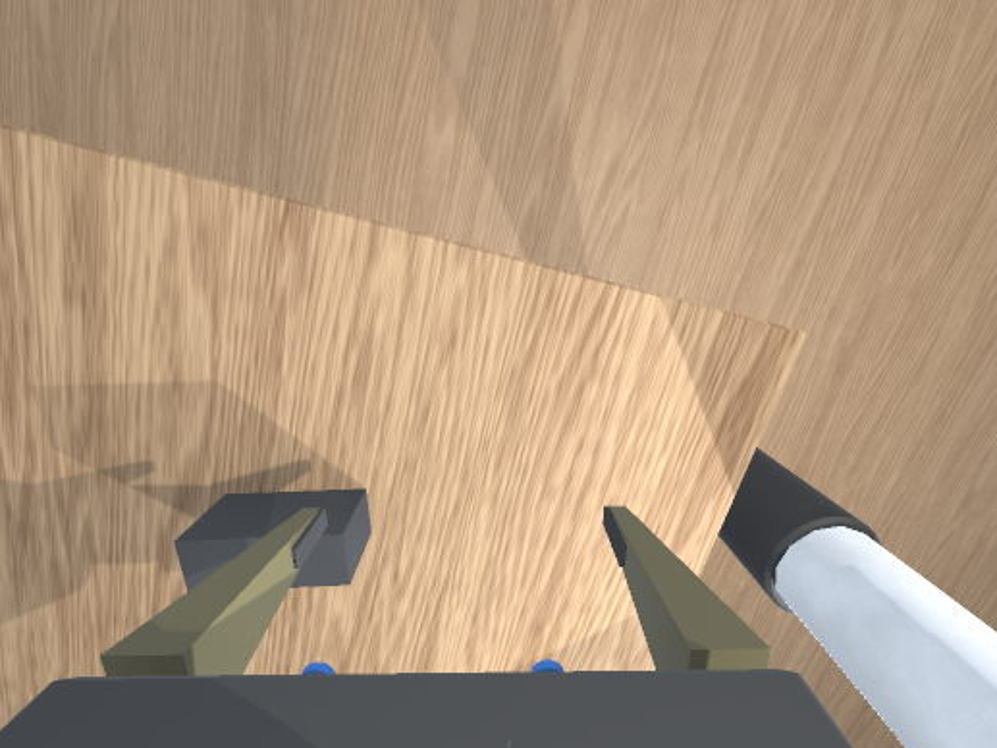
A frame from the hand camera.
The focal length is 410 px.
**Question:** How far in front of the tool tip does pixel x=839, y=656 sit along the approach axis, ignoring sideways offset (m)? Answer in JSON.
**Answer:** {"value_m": 0.091}

